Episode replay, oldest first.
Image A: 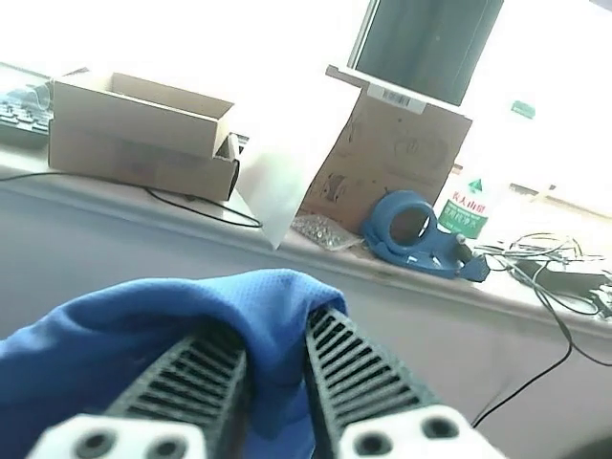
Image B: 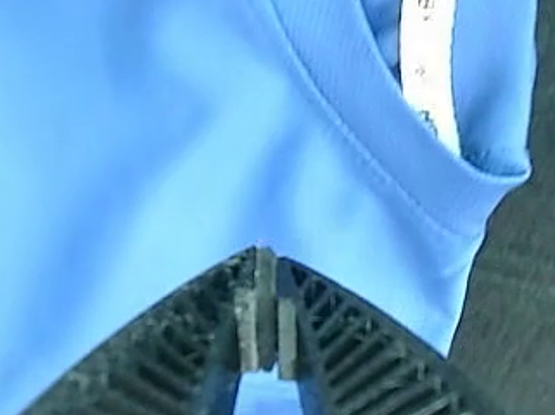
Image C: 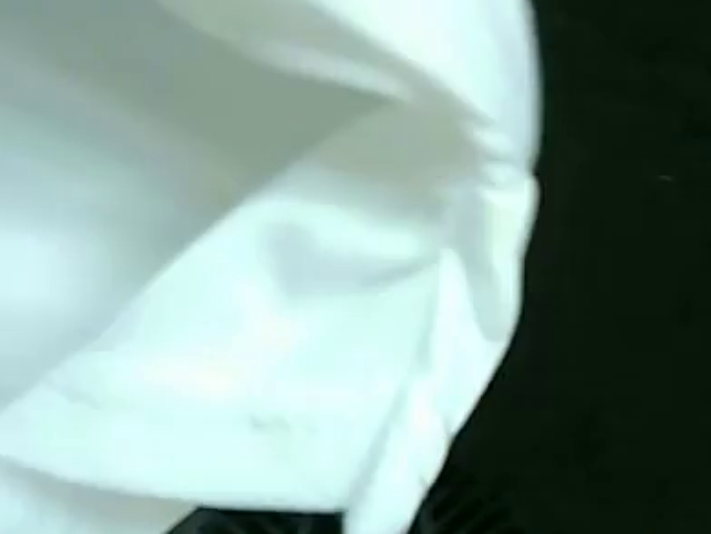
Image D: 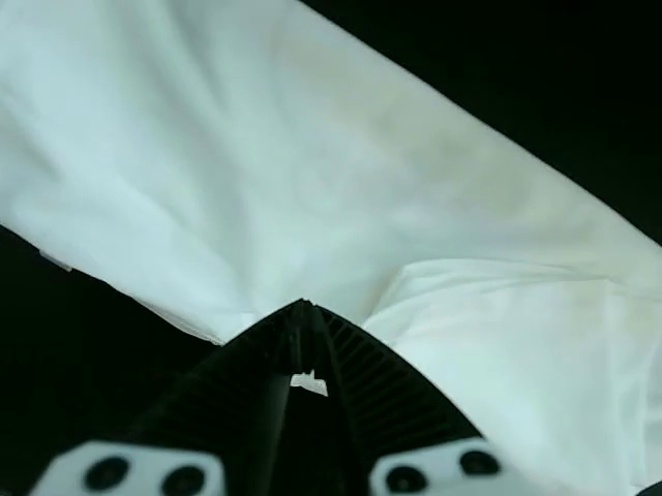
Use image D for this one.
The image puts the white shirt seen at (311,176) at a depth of 20.0 centimeters.
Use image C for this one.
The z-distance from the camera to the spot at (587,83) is 14.1 centimeters.
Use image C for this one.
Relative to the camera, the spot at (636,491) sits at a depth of 15.7 centimeters.
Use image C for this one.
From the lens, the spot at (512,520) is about 10.3 centimeters away.
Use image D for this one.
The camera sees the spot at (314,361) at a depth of 11.7 centimeters.
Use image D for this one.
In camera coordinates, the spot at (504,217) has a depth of 19.8 centimeters.
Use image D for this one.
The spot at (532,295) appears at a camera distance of 20.5 centimeters.
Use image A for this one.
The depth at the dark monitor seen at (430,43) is 74.3 centimeters.
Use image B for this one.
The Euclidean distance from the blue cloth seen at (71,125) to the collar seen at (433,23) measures 8.8 centimeters.
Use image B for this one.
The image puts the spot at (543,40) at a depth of 19.6 centimeters.
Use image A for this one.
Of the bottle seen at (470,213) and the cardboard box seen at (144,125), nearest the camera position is the cardboard box.
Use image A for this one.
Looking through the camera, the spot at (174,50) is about 79.3 centimeters away.
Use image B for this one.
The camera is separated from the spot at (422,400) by 9.7 centimeters.
